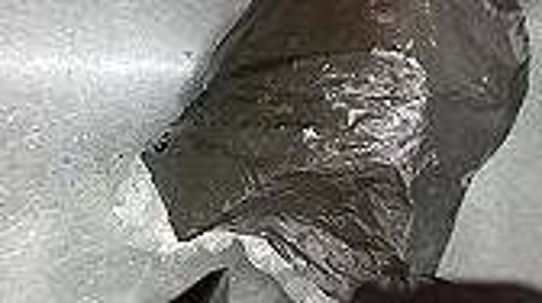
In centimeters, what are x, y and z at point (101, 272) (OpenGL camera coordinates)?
(-16.7, -12.0, -28.9)

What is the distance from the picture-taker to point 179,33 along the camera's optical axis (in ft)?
1.09

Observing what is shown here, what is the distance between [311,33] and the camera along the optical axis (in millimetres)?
179

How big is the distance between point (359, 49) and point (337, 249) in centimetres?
14.1

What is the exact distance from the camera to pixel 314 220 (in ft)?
0.68

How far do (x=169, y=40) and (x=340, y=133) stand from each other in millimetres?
249

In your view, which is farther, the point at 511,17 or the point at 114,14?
the point at 114,14

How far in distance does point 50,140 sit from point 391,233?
302 mm

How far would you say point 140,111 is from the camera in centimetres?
31.1

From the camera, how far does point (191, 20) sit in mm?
340

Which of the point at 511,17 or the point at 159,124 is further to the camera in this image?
the point at 159,124

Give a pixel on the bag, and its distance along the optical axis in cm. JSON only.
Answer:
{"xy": [314, 120], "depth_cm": 16.9}

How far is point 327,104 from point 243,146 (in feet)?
0.18

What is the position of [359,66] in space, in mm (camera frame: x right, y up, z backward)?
(49, 47, -162)

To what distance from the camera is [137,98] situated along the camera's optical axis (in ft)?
1.02

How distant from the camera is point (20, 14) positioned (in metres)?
0.26

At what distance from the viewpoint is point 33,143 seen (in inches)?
10.48

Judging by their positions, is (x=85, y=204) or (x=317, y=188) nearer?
(x=317, y=188)
